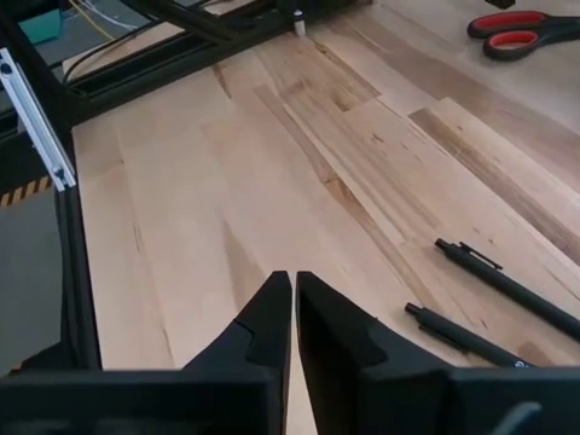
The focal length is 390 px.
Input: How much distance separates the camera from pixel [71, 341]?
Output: ~28.3 centimetres
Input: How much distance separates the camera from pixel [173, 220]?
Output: ~33.7 centimetres
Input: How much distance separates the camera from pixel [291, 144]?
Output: ~37.0 centimetres
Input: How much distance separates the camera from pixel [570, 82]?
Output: ~35.5 centimetres
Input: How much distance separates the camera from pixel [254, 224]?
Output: ~32.1 centimetres
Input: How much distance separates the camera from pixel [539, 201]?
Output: ~29.0 centimetres
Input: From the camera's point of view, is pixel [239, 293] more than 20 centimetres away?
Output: yes
